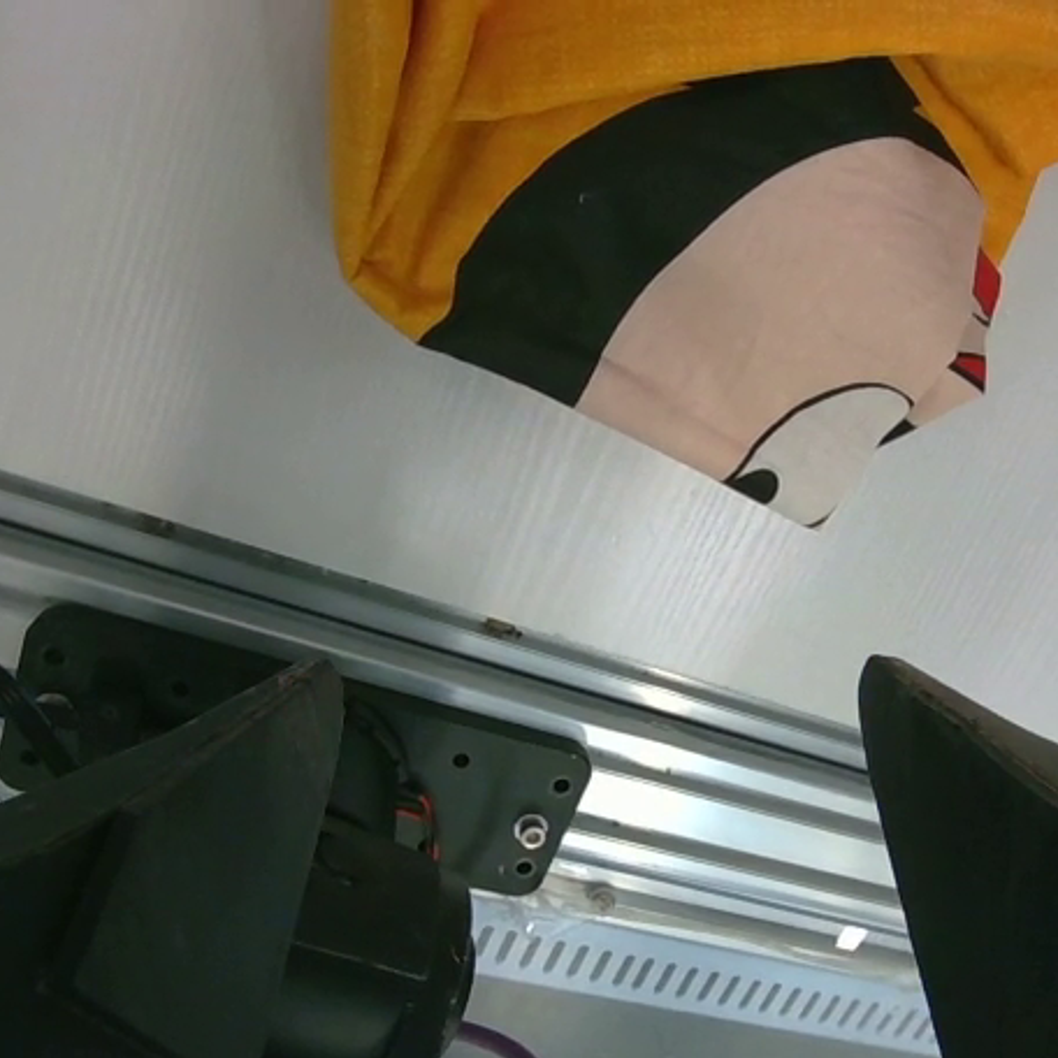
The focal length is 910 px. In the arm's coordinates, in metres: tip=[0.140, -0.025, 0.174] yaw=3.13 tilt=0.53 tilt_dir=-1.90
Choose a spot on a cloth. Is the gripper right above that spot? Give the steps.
Cloth: at (715, 221)
Where the gripper would land: (510, 440)
Error right in the picture ≈ 0.055 m
Error up in the picture ≈ 0.069 m
Picture right, in the arm's axes = (cos(yaw), sin(yaw)) = (cos(3.13), sin(3.13)) = (-1.000, 0.012)
Picture up, in the arm's axes = (-sin(yaw), cos(yaw)) = (-0.012, -1.000)
Move = error right · picture right + error up · picture up = 0.055 · (-1.000, 0.012) + 0.069 · (-0.012, -1.000) = (-0.056, -0.068) m
Target = tip + move = (0.140, -0.025) + (-0.056, -0.068) = (0.084, -0.093) m
Distance to move = √((-0.056)² + (-0.068)²) = 0.088 m
Lined up (within 0.02 m)? 0.088 ≥ 0.02, so no
